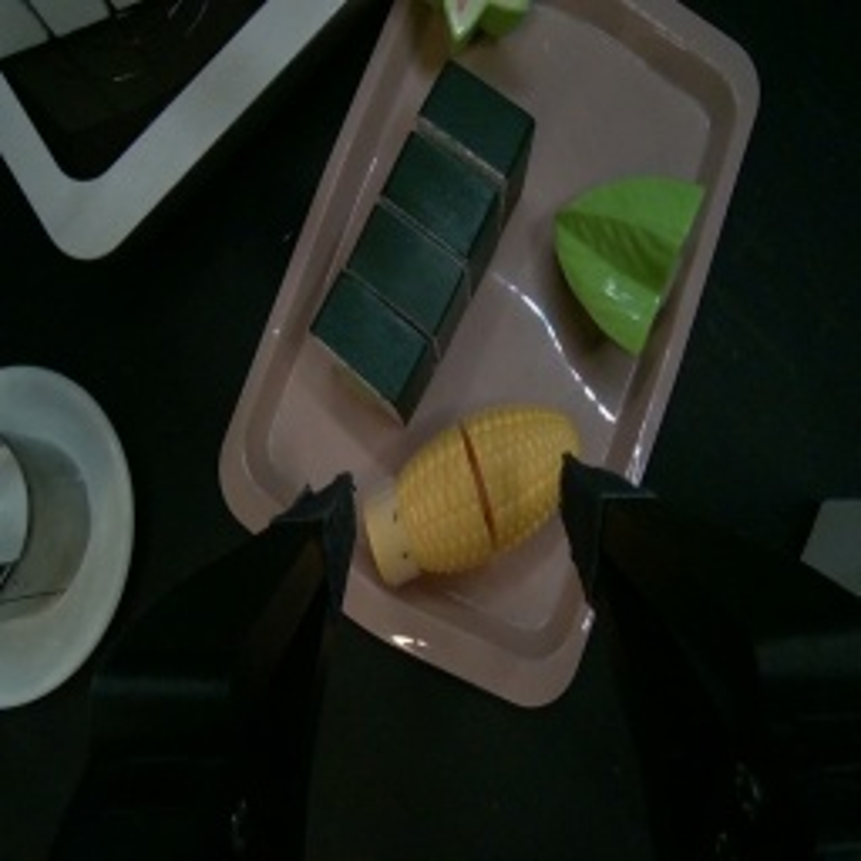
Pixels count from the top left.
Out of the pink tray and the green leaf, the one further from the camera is the pink tray.
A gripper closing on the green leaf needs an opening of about 1.7 inches.
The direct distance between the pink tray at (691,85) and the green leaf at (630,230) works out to 3.0 inches.
